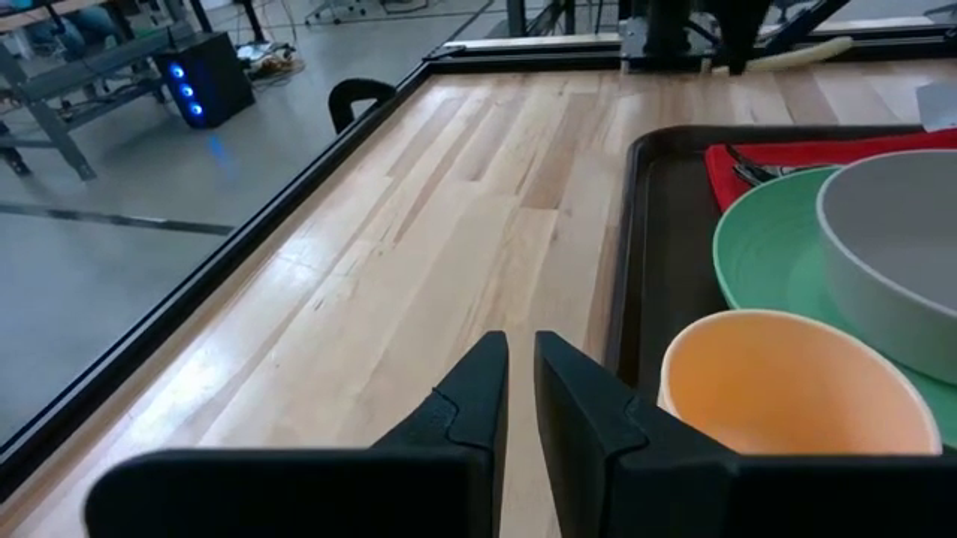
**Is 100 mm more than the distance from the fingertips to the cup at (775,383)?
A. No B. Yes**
A

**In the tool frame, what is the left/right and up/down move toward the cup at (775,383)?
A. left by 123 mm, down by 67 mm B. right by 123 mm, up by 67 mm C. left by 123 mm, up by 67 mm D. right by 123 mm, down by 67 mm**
D

